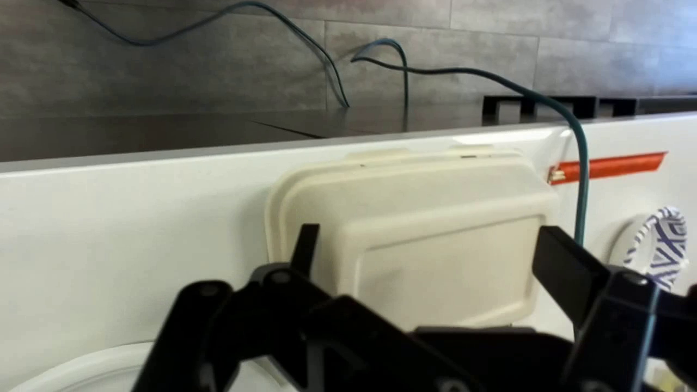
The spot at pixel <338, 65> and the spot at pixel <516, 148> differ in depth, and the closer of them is the spot at pixel <516, 148>.
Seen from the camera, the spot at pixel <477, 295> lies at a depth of 288 millimetres.
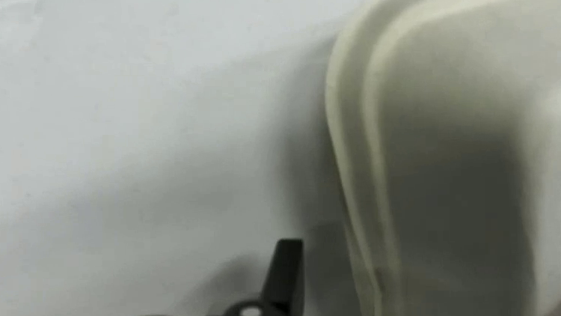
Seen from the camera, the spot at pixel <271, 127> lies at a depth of 173 millimetres.
